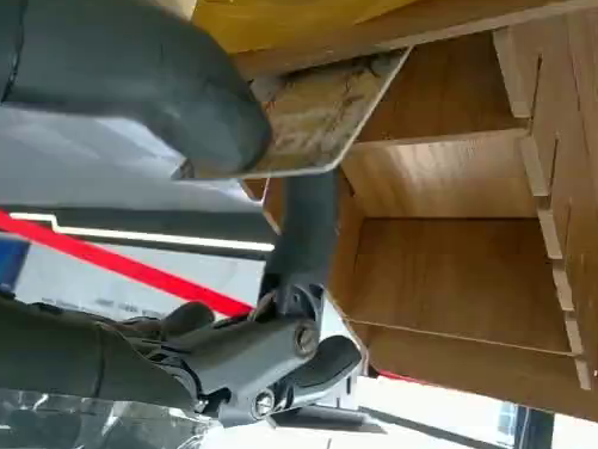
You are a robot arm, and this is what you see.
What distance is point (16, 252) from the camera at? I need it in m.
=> 5.42
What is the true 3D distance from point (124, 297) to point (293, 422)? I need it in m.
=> 3.26
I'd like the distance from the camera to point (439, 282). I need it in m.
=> 0.23
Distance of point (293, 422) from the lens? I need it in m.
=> 1.13
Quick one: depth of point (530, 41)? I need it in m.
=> 0.12
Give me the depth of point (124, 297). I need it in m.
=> 4.08
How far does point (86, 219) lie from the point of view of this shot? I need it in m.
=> 4.81
